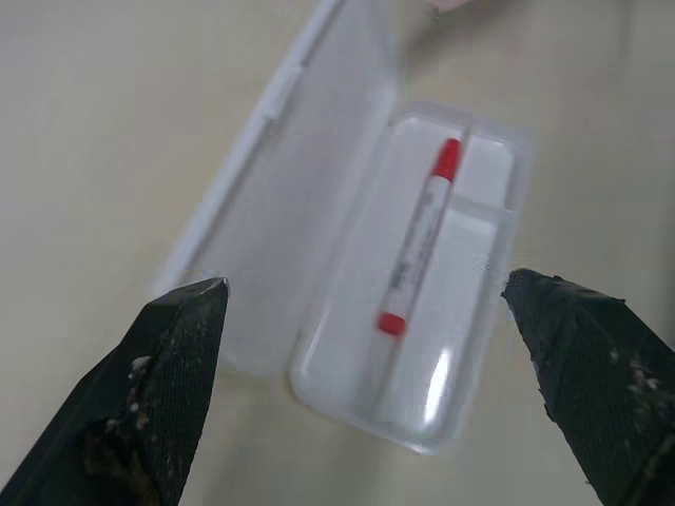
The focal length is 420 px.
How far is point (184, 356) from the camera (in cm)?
7.4
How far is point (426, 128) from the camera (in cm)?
26.9
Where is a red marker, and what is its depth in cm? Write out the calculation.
Location: (418, 247)
Edge pixels: (407, 232), (435, 241)
Size in pixels = √((435 - 407)² + (241 - 232)²) = 29 px
Real size ≈ 1.6 cm
Depth = focal length × real size / size in pixels = 420 × 1.6 / 29 = 23.2 cm
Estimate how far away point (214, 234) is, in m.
0.15
